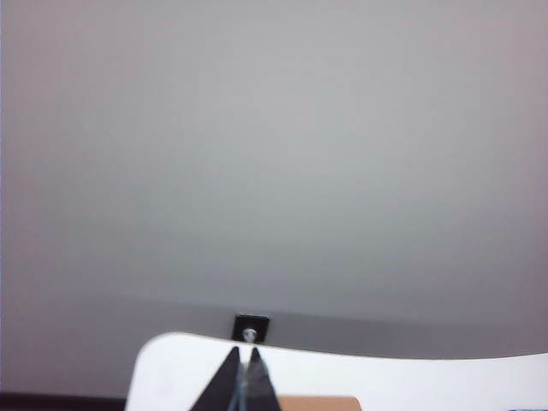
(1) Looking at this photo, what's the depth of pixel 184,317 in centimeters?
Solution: 96.8 cm.
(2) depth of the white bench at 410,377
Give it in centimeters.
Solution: 55.5 cm.
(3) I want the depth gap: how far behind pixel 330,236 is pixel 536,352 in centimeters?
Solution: 24.6 cm.
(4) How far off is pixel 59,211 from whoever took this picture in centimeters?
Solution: 80.1 cm.
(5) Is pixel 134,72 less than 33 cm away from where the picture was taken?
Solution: No.
